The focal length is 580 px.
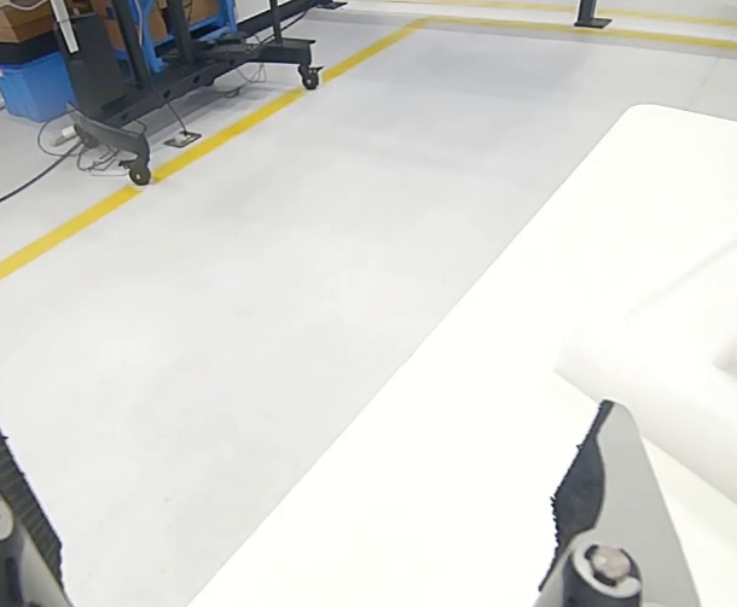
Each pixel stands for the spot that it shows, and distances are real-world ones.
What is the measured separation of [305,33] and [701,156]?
3040 millimetres

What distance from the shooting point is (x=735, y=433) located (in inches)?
13.42

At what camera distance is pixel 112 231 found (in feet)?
5.756

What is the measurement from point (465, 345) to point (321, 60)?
9.030 feet

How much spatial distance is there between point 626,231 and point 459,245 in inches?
42.34

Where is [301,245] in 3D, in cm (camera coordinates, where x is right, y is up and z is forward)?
(-18.9, 16.1, 164.3)

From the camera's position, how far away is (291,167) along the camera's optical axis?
202.6 cm

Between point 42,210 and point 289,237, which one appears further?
point 42,210

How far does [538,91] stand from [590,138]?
460 millimetres

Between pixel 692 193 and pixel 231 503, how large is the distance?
0.823 metres

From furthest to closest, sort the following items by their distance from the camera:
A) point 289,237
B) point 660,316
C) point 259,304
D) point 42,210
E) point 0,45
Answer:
point 0,45, point 42,210, point 289,237, point 259,304, point 660,316

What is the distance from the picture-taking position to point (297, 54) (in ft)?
8.438

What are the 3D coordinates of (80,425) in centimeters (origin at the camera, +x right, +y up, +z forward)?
(-60.7, -25.3, 113.9)

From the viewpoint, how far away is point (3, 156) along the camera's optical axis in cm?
228.0

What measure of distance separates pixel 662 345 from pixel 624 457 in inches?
11.73

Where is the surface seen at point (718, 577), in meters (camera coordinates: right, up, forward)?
(0.178, -0.138, 0.292)

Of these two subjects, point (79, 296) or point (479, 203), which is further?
point (479, 203)

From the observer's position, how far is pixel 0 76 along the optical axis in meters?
2.497

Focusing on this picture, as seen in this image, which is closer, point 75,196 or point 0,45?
point 75,196

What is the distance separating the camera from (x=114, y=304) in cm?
146.2

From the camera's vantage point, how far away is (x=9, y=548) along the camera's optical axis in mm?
73

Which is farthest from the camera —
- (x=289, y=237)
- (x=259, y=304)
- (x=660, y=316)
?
(x=289, y=237)

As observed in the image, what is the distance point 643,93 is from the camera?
2.363 m
